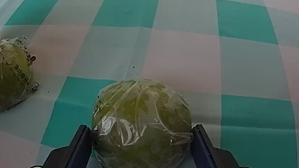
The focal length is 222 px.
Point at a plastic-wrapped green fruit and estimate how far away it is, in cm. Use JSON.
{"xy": [142, 128], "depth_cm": 9.7}
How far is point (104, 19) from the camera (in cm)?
19.6
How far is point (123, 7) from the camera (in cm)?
20.5
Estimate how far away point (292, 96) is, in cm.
13.5
